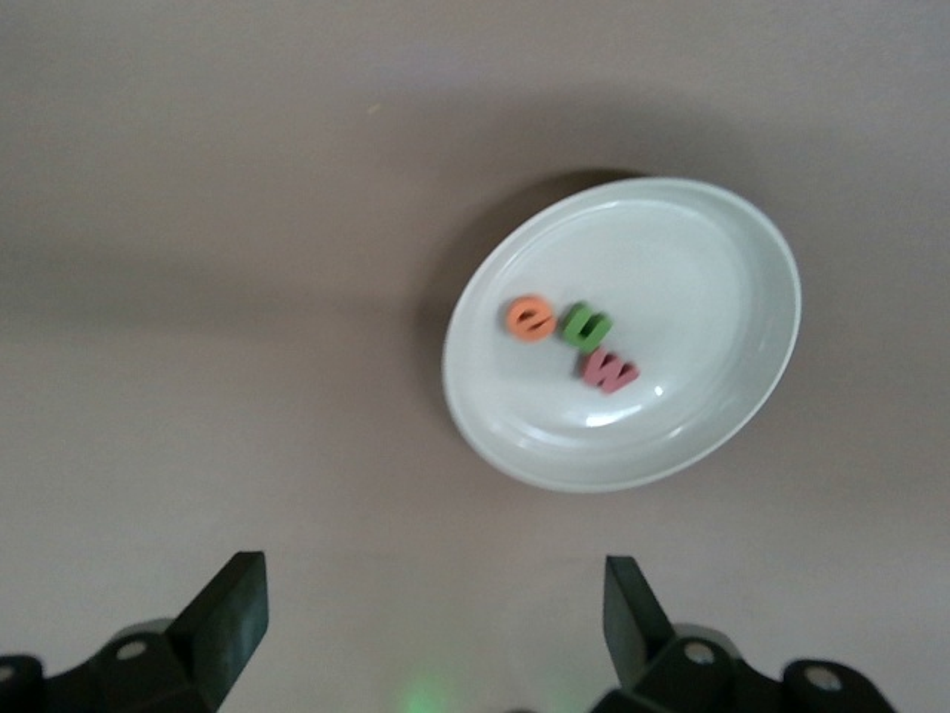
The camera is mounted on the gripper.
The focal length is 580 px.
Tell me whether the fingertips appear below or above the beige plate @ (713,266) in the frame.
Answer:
below
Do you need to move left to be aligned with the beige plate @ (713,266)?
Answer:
no
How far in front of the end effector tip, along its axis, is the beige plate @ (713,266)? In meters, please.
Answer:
0.160
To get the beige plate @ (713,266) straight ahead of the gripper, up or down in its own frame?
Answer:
up
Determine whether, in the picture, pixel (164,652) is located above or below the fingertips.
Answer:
below
